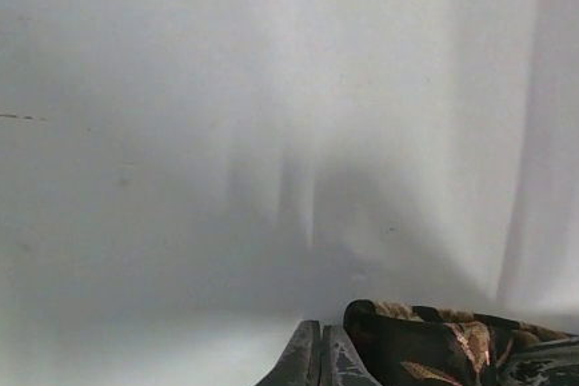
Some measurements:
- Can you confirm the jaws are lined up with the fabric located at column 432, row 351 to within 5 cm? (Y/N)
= Y.
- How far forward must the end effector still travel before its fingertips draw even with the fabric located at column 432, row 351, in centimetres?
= 0.6
